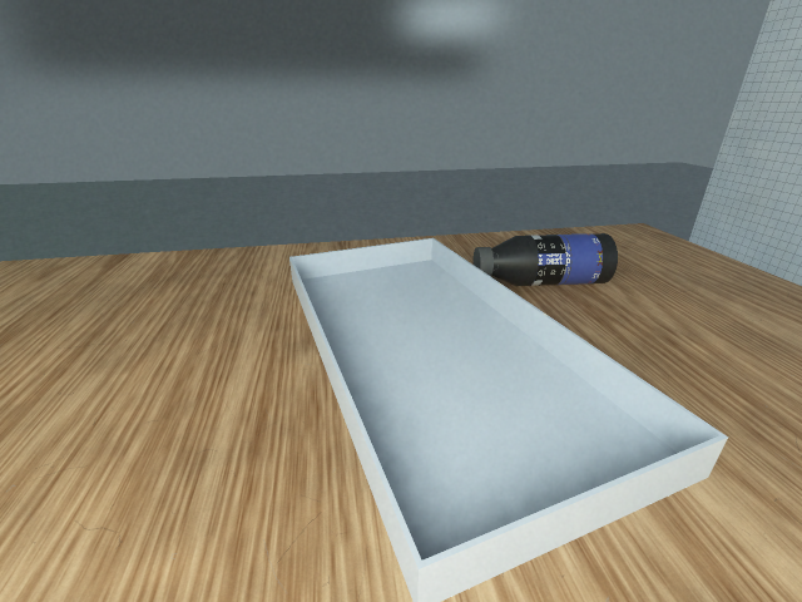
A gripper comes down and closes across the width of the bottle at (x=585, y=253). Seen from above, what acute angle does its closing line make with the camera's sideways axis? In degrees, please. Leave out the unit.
86
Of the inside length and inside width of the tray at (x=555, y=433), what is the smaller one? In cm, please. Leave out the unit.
16
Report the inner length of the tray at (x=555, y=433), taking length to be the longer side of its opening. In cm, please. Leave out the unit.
32
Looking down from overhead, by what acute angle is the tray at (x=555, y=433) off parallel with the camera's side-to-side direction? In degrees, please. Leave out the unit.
68
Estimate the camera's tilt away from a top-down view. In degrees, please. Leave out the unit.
63
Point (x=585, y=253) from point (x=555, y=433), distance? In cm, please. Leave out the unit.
22
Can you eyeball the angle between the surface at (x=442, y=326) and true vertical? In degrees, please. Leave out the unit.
90
